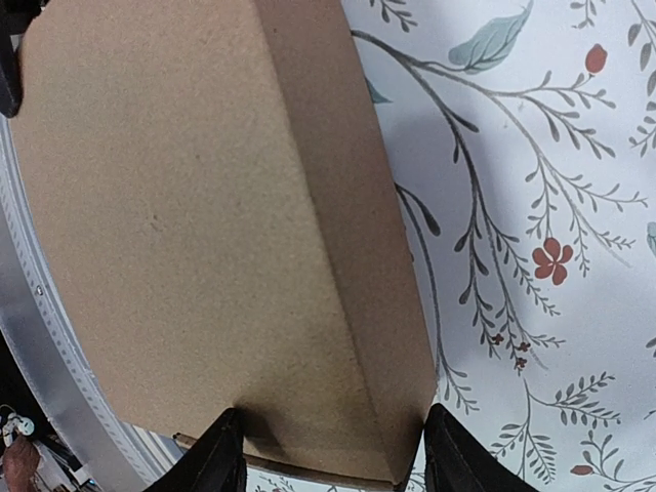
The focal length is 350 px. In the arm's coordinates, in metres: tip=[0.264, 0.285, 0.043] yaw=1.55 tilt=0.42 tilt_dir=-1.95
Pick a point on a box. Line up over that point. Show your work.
Box: at (206, 173)
Spot straight below the gripper: (333, 424)
Offset right in the picture ≈ -0.021 m
Offset up in the picture ≈ 0.073 m
Picture right, in the arm's axes = (cos(yaw), sin(yaw)) = (cos(1.55), sin(1.55)) = (0.021, 1.000)
Picture up, in the arm's axes = (-sin(yaw), cos(yaw)) = (-1.000, 0.021)
Move = offset right · picture right + offset up · picture up = -0.021 · (0.021, 1.000) + 0.073 · (-1.000, 0.021) = (-0.073, -0.019) m
Goal = tip + move = (0.264, 0.285) + (-0.073, -0.019) = (0.191, 0.266) m
Length of the move = √((-0.073)² + (-0.019)²) = 0.075 m
Lined up before the move (within 0.02 m)? 0.075 ≥ 0.02, so no
